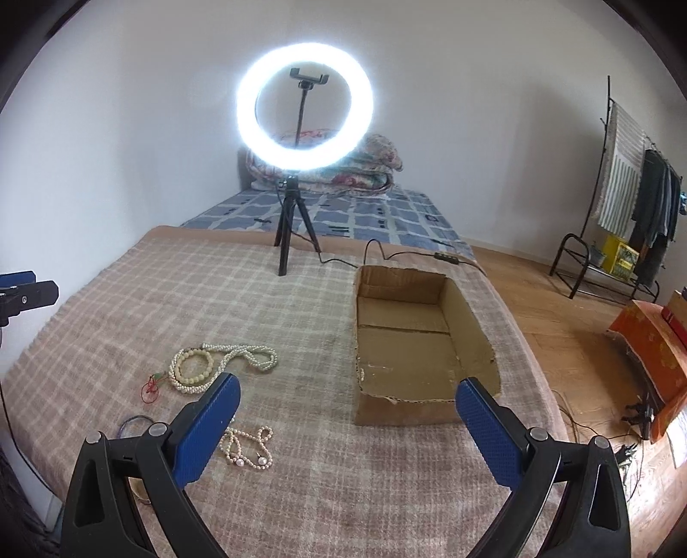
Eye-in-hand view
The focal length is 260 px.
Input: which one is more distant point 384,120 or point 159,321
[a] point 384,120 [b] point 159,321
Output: a
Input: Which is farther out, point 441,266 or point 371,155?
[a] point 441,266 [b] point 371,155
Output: b
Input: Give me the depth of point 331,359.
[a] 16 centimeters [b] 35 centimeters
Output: b
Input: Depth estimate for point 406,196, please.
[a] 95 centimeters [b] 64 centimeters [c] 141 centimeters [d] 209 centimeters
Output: c
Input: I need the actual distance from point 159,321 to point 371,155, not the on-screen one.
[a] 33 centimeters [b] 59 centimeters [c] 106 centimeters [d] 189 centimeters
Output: c
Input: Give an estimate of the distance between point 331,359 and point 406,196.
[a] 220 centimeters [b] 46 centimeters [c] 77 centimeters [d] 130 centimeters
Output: d
